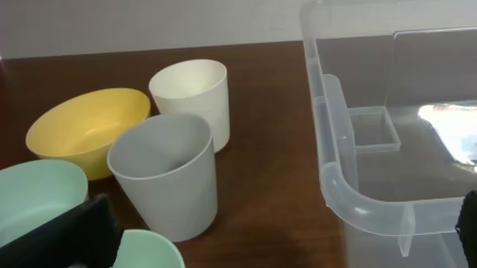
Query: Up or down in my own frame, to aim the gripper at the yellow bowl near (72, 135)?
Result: down
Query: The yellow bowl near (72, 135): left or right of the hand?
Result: left
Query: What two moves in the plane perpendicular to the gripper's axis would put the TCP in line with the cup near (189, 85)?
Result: left 109 millimeters, down 94 millimeters
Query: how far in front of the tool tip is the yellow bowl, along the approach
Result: around 261 millimeters
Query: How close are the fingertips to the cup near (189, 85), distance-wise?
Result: around 304 millimeters
